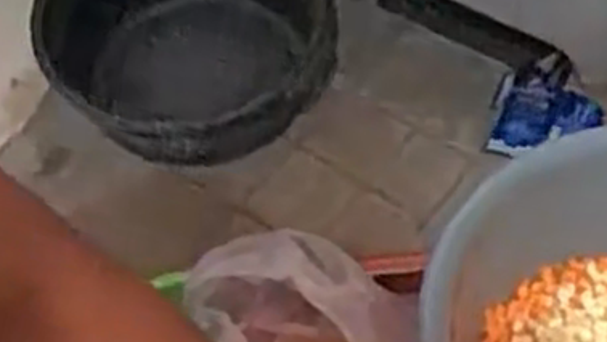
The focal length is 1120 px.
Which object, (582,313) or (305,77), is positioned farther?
(305,77)

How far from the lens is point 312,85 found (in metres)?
1.635

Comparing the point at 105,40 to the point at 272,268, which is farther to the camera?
the point at 105,40

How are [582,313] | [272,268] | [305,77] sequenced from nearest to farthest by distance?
[272,268]
[582,313]
[305,77]

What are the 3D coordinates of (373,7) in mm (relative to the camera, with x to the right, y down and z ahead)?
(115, -266, 1849)

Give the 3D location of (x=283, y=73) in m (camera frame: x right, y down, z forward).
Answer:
(-0.028, -0.141, 1.647)

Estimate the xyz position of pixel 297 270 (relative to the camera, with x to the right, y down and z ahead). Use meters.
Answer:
(-0.003, 0.064, 0.729)

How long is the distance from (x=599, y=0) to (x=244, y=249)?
942mm

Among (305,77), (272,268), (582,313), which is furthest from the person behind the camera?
(305,77)

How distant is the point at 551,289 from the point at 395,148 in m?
0.789

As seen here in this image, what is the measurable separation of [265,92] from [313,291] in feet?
3.104

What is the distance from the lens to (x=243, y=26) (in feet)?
5.419

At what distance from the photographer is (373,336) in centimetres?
71.1

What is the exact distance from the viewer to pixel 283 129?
1637mm

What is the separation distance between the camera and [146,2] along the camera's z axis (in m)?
1.664

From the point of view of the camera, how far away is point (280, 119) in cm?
164.0

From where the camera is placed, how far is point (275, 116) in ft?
5.385

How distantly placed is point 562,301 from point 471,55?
3.154 feet

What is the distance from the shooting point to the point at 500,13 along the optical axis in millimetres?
1608

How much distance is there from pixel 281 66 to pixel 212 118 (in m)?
0.124

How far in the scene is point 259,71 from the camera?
1.652 metres

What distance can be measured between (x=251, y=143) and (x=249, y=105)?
2.21 inches
